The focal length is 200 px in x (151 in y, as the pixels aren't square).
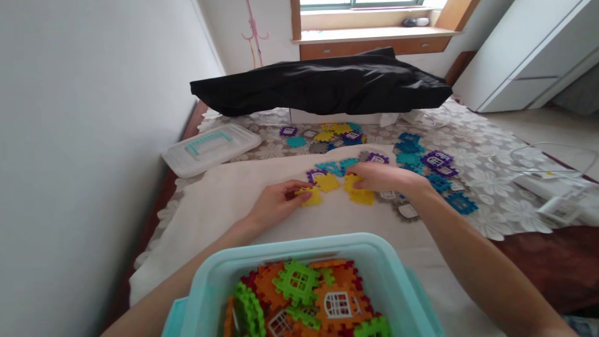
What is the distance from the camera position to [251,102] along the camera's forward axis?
1.779 ft

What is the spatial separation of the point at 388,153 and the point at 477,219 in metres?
0.245

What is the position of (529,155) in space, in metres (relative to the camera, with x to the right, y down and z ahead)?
(0.645, -0.049, 0.539)

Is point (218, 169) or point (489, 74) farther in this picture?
point (489, 74)

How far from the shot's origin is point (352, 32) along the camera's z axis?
1.522m

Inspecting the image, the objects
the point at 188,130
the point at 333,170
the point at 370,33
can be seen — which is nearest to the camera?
the point at 333,170

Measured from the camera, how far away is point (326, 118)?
2.076ft

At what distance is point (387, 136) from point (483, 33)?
7.312ft

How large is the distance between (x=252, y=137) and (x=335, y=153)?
24.8cm

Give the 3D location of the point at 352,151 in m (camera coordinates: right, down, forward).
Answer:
(0.143, -0.062, 0.530)

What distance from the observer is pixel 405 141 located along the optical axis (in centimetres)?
56.9

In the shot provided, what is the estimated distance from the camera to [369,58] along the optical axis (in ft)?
1.790

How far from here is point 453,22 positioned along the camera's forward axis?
59.51 inches

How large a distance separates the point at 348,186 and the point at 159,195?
1.423 ft

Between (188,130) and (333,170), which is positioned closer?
(333,170)

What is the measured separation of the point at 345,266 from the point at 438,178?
331mm

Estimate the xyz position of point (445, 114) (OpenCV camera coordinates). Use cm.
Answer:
(52.2, -25.3, 66.3)

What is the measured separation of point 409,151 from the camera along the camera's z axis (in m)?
0.543

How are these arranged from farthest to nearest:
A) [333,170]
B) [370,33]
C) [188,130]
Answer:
[370,33] → [188,130] → [333,170]

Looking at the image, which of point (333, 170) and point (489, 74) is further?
point (489, 74)

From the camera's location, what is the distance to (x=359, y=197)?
0.452 m

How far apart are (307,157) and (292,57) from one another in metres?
1.546

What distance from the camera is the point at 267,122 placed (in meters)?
0.659
